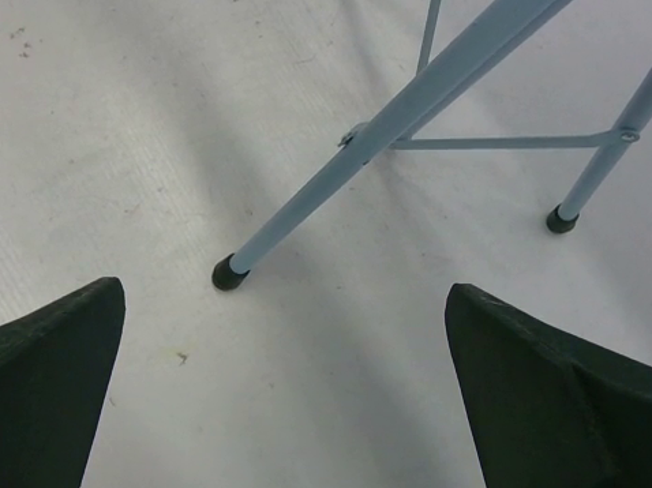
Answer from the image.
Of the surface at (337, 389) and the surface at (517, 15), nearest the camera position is the surface at (517, 15).
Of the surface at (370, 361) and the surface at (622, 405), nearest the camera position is the surface at (622, 405).
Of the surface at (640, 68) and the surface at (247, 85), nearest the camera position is the surface at (247, 85).
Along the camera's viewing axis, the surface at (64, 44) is 355 mm out.
